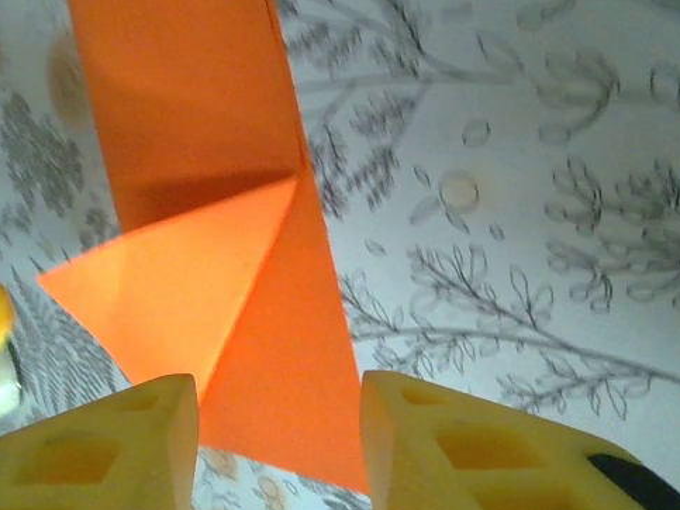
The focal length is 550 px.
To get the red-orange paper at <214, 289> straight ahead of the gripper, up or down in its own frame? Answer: down
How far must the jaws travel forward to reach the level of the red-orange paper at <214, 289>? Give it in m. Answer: 0.078 m
